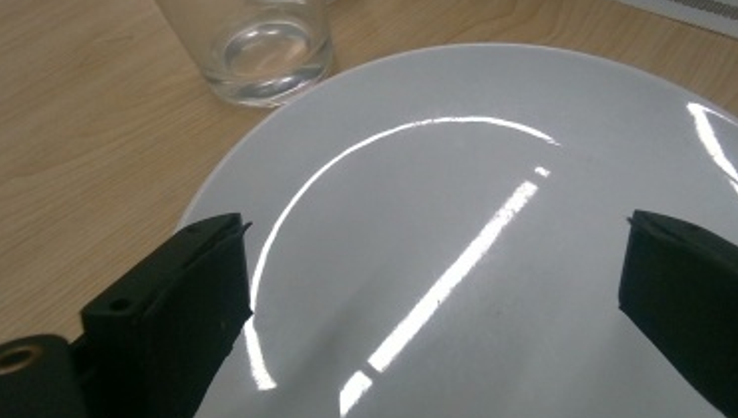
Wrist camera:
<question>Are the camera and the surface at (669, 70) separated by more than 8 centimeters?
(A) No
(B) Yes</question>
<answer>(B)</answer>
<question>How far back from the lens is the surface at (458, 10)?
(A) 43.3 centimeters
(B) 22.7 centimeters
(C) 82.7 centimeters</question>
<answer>(B)</answer>
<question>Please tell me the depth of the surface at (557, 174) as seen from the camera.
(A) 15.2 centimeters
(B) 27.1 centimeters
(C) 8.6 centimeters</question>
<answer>(A)</answer>
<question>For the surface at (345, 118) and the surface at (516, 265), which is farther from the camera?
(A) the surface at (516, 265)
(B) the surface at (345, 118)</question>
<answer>(B)</answer>
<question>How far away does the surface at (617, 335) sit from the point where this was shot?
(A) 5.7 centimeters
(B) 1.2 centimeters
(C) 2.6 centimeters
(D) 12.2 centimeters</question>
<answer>(D)</answer>
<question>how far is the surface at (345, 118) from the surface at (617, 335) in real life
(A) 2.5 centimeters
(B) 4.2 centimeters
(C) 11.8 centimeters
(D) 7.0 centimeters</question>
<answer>(C)</answer>
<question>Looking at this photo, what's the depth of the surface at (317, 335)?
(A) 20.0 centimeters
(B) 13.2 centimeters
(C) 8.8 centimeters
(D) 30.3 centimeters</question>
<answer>(B)</answer>
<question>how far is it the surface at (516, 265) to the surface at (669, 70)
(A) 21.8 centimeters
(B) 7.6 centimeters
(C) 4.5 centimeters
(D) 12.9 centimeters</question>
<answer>(D)</answer>
